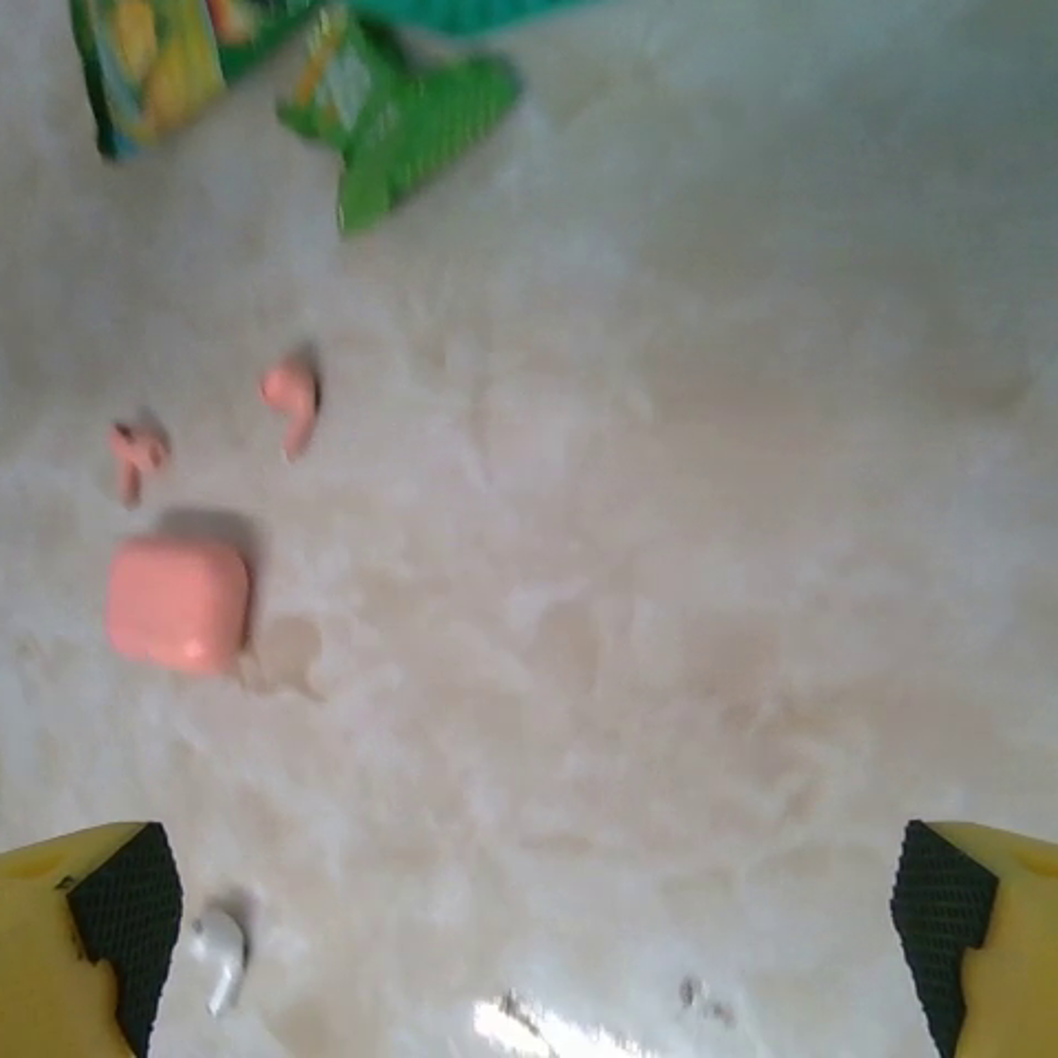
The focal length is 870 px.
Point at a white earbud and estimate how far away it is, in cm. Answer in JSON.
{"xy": [217, 937], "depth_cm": 27.2}
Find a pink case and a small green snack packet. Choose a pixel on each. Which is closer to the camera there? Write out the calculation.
Pink case: pixel (177, 594), depth: about 28.0 cm
Small green snack packet: pixel (397, 122), depth: about 25.3 cm
Depths: 25.3 < 28.0
Closer: small green snack packet
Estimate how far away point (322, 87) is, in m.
0.271
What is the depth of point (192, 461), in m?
0.314
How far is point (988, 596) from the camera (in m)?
0.182
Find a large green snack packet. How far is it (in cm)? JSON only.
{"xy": [159, 56], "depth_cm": 31.2}
